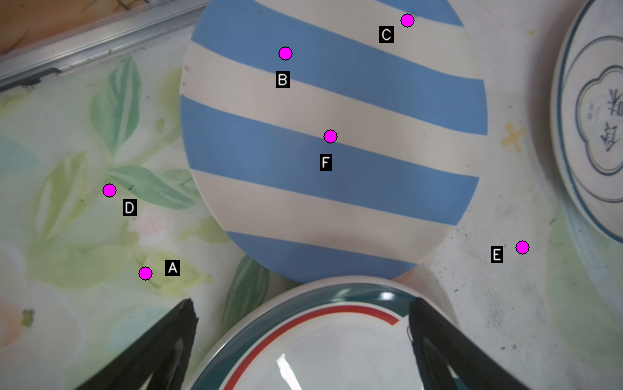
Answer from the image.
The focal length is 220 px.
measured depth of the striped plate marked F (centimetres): 14.2
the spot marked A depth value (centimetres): 12.6
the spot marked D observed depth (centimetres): 12.2
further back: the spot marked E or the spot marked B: spot marked E
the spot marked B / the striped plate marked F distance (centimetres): 5.4
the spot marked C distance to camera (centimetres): 15.0
